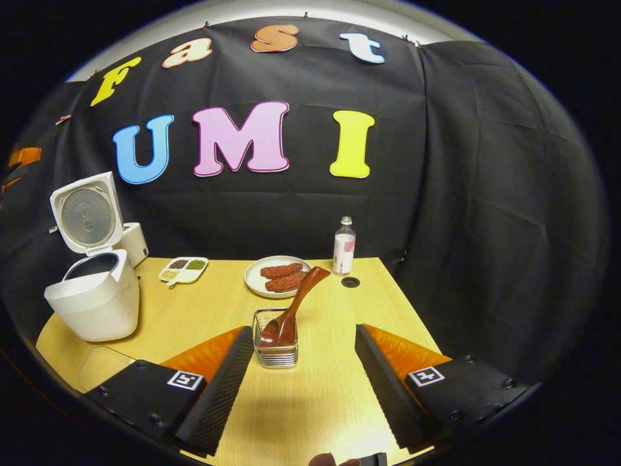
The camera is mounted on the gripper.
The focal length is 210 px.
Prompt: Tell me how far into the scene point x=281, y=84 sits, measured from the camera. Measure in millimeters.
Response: 570

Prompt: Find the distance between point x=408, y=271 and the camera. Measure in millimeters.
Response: 865

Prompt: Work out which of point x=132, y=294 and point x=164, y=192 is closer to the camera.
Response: point x=132, y=294

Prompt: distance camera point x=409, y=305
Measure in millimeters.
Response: 484

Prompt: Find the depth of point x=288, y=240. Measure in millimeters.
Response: 801

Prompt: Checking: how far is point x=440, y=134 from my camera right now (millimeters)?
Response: 640

